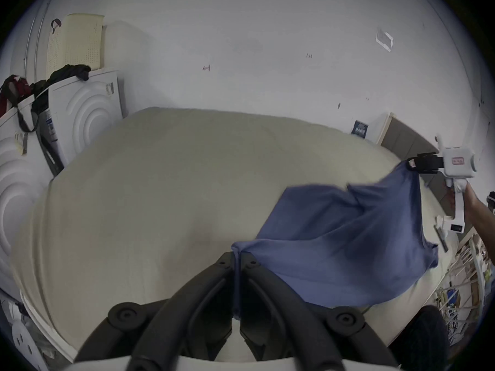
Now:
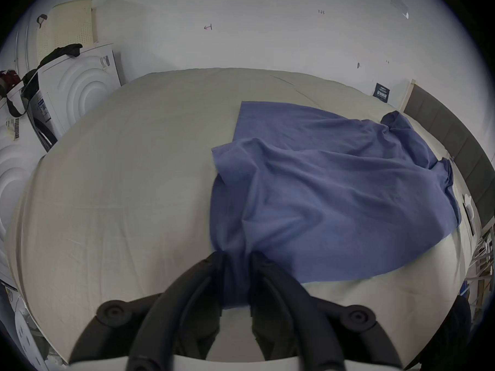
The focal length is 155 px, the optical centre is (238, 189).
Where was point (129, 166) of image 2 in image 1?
[155, 217]
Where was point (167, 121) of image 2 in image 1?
[179, 177]
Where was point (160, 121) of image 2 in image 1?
[172, 176]
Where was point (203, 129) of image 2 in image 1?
[208, 191]
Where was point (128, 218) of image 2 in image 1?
[163, 257]
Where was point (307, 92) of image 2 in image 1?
[289, 146]
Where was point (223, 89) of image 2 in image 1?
[220, 145]
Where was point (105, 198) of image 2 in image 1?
[139, 241]
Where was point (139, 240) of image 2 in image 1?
[174, 272]
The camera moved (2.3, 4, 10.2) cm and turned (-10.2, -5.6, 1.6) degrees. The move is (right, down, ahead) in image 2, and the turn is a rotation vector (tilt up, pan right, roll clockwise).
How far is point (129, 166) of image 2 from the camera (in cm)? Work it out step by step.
Match in image 1: (155, 217)
Lens distortion: too large to triangulate
Estimated depth ≈ 18.2 cm
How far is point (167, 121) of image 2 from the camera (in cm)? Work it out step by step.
Match in image 1: (179, 177)
Lens distortion: too large to triangulate
Estimated depth ≈ 25.3 cm
